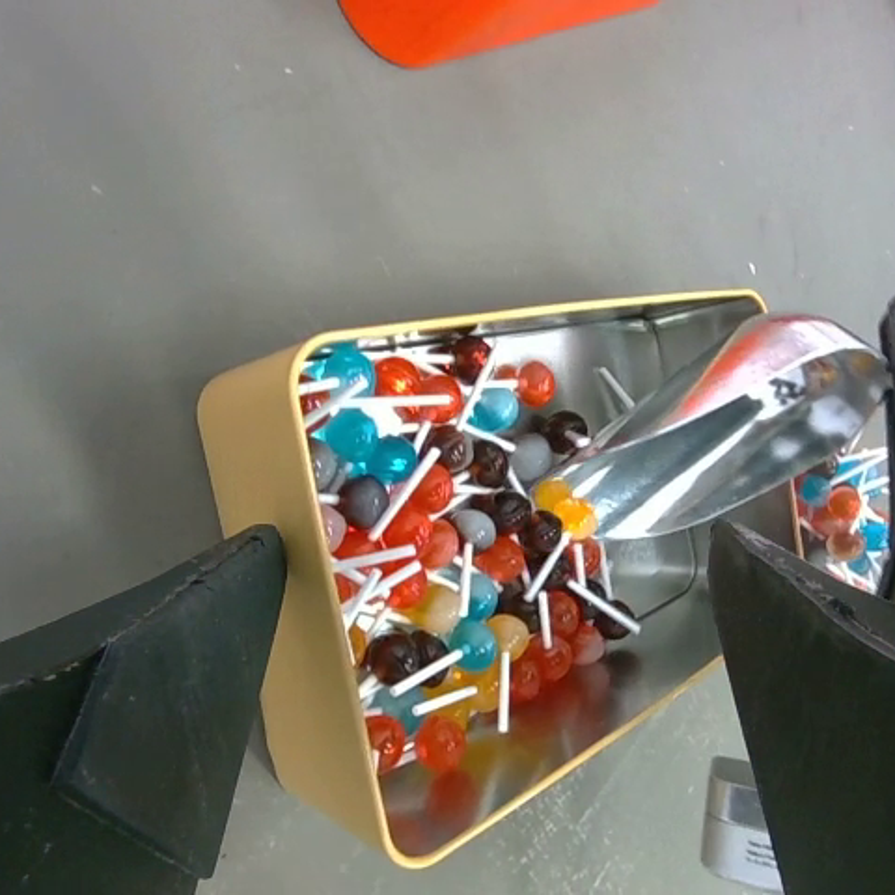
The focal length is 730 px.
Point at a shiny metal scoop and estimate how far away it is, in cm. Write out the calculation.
Position in the image: (771, 401)
Edge pixels: (601, 519), (858, 340)
Apparent size = √((858 - 601)² + (519 - 340)²) = 313 px
True size ≈ 9.3 cm
Depth = focal length · true size / apparent size = 730 · 9.3 / 313 = 21.7 cm
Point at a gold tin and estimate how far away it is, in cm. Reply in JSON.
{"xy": [414, 815], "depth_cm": 16.3}
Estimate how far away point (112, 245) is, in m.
0.17
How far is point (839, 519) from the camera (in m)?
0.33
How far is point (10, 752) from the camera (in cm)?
6.7
